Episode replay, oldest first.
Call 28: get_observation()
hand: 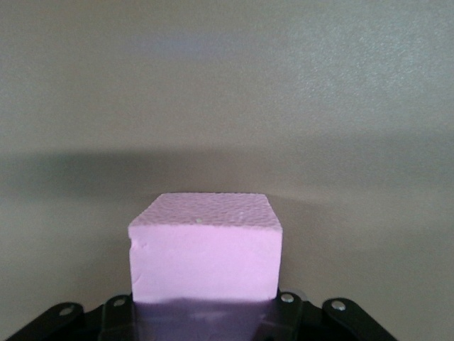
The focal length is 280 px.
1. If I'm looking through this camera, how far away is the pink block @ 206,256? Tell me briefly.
Its depth is about 10.1 centimetres.
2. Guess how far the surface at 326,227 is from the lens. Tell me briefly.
That's 16.3 centimetres.
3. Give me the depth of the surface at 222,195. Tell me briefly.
The depth is 15.4 centimetres.
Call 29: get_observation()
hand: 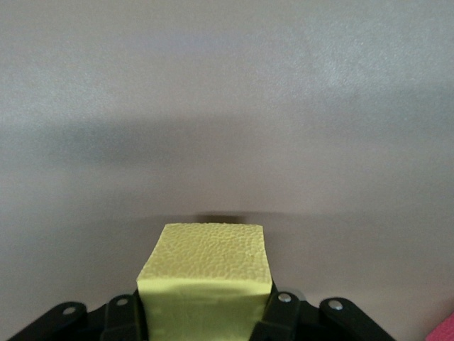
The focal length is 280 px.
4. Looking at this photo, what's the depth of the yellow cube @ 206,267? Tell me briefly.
Depth: 12.0 centimetres.
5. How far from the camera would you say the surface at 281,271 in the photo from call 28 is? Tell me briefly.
The surface at 281,271 in the photo from call 28 sits about 16.7 centimetres away.
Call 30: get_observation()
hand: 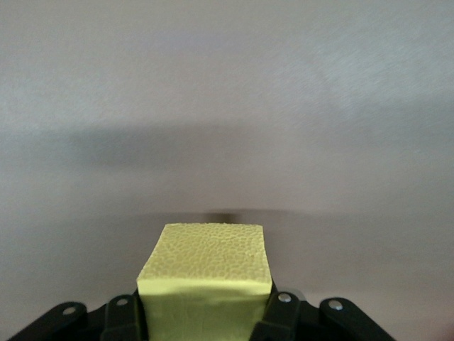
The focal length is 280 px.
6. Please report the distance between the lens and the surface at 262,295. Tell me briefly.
About 11.4 centimetres from the camera.
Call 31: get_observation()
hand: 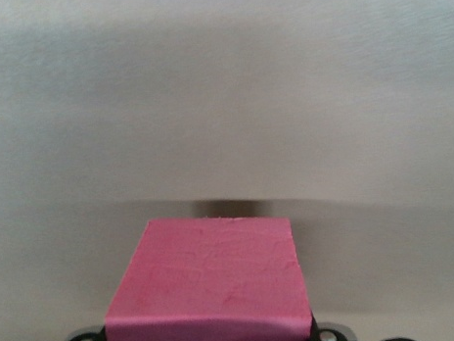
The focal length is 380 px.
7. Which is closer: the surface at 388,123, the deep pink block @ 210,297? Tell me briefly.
Closer: the deep pink block @ 210,297
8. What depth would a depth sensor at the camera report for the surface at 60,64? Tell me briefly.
About 17.0 centimetres.
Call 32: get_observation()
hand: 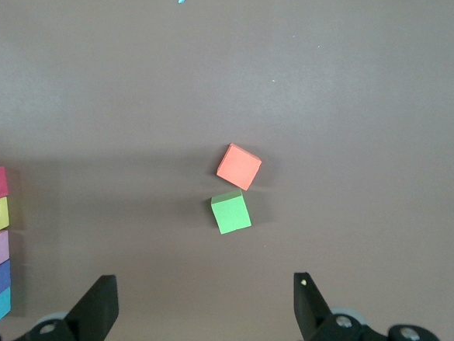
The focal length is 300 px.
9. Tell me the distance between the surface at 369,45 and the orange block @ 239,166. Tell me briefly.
About 32.8 centimetres, straight-line.
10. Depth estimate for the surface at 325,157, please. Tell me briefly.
Looks like 58.2 centimetres.
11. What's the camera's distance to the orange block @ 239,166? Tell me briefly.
About 53.0 centimetres from the camera.
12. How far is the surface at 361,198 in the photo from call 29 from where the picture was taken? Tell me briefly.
Maybe 18.5 centimetres.
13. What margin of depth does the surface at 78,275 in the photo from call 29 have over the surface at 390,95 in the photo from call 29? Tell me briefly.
Roughly 3.4 centimetres.
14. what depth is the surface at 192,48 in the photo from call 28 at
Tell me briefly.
About 14.7 centimetres.
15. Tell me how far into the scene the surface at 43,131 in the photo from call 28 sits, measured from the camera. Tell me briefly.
16.2 centimetres or so.
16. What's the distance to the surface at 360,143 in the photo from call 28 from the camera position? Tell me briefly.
It's about 15.2 centimetres away.
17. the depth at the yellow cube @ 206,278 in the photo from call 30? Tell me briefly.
The yellow cube @ 206,278 in the photo from call 30 sits about 11.3 centimetres away.
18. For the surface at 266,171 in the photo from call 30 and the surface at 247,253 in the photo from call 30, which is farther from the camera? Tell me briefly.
The surface at 266,171 in the photo from call 30 lies farther out.
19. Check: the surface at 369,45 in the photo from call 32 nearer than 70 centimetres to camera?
yes
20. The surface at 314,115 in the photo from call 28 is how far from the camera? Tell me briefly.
Around 15.1 centimetres.
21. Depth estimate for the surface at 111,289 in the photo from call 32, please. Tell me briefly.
The camera is 14.4 centimetres from the surface at 111,289 in the photo from call 32.
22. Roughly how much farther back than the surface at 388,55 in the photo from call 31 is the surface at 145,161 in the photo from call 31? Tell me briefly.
I'd say 2.8 centimetres.
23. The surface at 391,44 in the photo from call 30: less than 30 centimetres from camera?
yes
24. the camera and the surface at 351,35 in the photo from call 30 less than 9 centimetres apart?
no
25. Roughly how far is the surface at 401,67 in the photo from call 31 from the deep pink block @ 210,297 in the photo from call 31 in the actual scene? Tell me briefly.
They're about 12.0 centimetres apart.
